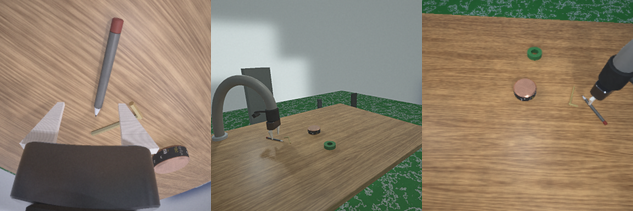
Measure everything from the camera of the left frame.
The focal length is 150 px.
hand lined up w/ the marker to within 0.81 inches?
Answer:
no
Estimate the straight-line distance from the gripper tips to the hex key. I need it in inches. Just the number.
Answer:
3.2
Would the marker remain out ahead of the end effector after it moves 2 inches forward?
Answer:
no
